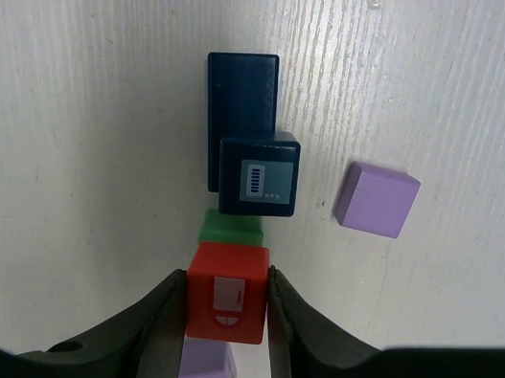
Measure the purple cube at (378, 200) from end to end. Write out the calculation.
Real span ≈ 3.3 cm
Edge pixels: (341, 192), (409, 208)
Span in pixels = √((409 − 341)² + (208 − 192)²) = 70 px
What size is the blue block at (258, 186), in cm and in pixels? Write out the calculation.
Real span ≈ 3.0 cm
Edge pixels: (257, 214), (260, 135)
Span in pixels = √((260 − 257)² + (214 − 135)²) = 79 px
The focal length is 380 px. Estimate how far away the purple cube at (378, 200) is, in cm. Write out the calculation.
Distance = focal length × real span / span in pixels = 380 × 3.3 / 70 = 17.9 cm
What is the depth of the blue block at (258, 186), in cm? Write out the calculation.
Distance = focal length × real span / span in pixels = 380 × 3.0 / 79 = 14.4 cm
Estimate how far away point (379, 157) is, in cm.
18.2
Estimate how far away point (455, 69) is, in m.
0.166
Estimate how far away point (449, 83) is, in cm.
16.9
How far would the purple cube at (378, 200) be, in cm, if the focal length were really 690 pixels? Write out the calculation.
Distance = focal length × real span / span in pixels = 690 × 3.3 / 70 = 32.5 cm
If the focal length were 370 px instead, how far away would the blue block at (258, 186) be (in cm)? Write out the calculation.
Distance = focal length × real span / span in pixels = 370 × 3.0 / 79 = 14.1 cm
